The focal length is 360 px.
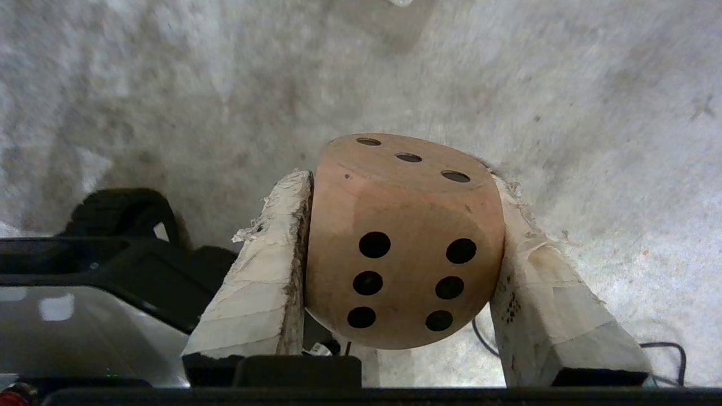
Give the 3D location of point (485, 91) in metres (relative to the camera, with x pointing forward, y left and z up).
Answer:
(0.441, -0.149, 0.139)

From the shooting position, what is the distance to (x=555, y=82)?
43.4cm

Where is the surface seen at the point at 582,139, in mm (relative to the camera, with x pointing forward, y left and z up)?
(460, -279, 84)

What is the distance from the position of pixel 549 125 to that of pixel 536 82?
0.057 metres

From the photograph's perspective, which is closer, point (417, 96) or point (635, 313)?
point (417, 96)

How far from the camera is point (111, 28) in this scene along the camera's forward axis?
1.421ft

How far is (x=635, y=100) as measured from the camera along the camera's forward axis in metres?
0.440

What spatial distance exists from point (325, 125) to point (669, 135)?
1.436 feet

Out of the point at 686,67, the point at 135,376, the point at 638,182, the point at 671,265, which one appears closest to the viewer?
the point at 135,376

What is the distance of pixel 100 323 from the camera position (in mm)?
288

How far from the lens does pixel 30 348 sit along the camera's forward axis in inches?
11.82

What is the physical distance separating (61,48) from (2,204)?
26.7cm

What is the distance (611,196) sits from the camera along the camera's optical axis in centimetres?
49.0

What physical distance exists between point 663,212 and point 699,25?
23.4 cm

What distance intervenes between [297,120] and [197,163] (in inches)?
6.07

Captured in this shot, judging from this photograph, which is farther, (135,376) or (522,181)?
(522,181)

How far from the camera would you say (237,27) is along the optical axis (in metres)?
0.426

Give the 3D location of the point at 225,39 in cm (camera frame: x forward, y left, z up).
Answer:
(43.3, 16.6, 19.9)

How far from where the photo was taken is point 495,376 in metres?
0.616

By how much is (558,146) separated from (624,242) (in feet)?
0.609

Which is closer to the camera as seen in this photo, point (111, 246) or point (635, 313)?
point (111, 246)

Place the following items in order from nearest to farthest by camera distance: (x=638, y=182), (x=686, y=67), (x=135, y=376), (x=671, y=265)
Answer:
1. (x=135, y=376)
2. (x=686, y=67)
3. (x=638, y=182)
4. (x=671, y=265)

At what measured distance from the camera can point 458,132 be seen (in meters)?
0.462
